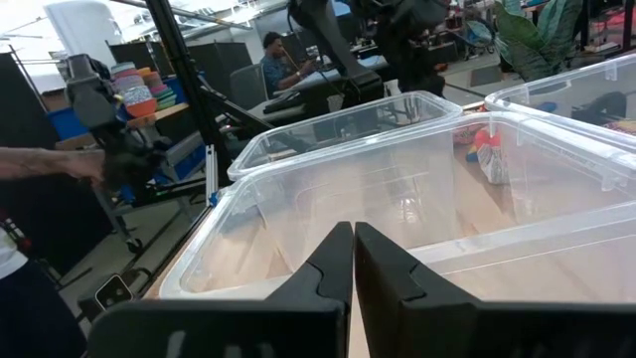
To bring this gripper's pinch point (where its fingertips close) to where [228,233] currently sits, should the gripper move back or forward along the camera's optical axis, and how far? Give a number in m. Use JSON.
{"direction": "forward", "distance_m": 0.156}

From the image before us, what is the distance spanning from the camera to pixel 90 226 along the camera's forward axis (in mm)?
3414

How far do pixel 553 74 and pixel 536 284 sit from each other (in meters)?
0.57

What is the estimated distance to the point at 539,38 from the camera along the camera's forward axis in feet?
1.74

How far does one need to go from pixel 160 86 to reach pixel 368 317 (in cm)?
373.6

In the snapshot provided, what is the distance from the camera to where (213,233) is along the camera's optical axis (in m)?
0.24

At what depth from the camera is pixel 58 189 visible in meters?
3.04

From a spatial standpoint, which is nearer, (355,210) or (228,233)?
(228,233)

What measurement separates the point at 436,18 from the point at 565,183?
15.35 inches

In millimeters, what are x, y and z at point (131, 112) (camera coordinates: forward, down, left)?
(2853, -614, 1694)

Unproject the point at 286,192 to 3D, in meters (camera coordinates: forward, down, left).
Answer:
(0.333, 0.011, 0.036)

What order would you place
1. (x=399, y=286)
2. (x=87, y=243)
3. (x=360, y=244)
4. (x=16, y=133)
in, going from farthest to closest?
(x=87, y=243) → (x=16, y=133) → (x=360, y=244) → (x=399, y=286)

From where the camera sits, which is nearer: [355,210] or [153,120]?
[355,210]

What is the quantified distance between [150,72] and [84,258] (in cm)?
207.2

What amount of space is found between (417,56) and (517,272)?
49.6 centimetres

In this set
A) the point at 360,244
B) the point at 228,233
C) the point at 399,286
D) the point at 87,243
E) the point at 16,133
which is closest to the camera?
the point at 399,286

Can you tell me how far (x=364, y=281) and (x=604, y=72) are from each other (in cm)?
41.0

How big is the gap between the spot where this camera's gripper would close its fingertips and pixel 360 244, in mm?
21

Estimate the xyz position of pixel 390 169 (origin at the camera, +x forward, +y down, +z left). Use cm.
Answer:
(32.8, -1.2, -6.9)

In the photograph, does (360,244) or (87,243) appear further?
(87,243)

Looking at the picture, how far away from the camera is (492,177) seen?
0.29m

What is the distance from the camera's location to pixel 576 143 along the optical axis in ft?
0.63

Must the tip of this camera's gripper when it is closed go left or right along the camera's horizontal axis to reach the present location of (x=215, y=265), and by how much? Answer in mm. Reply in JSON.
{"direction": "left", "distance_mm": 88}

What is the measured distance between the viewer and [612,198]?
169mm

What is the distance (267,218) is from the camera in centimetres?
34.5

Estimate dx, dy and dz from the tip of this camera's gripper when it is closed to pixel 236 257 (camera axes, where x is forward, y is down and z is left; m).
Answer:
(0.160, 0.044, 0.082)

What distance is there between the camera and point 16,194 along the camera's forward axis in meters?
2.68
